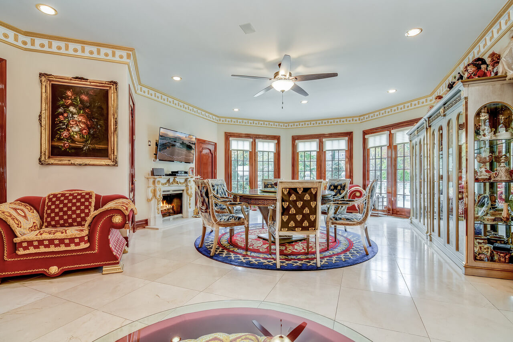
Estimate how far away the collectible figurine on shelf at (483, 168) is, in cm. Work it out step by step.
Edges: (480, 154), (480, 180)
True size: about 27.3 cm
Size in the image = 180 - 154 = 26 px
Focal length: about 240 px
Distance from the camera = focal length * true size / size in the image = 240 * 27.3 / 26 = 252.0 cm
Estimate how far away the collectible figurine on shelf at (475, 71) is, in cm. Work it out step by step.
Edges: (466, 74), (486, 74)
True size: about 22.7 cm
Size in the image = 486 - 466 = 20 px
Distance from the camera = focal length * true size / size in the image = 240 * 22.7 / 20 = 272.4 cm
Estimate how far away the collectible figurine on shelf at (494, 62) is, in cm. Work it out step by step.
Edges: (494, 51), (493, 75)
True size: about 26.8 cm
Size in the image = sqrt((494 - 493)^2 + (75 - 51)^2) = 24 px
Distance from the camera = focal length * true size / size in the image = 240 * 26.8 / 24 = 268.0 cm
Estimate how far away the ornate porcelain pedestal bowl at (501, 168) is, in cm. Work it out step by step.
Edges: (501, 155), (501, 181)
True size: about 26.8 cm
Size in the image = 181 - 155 = 26 px
Distance from the camera = focal length * true size / size in the image = 240 * 26.8 / 26 = 247.4 cm
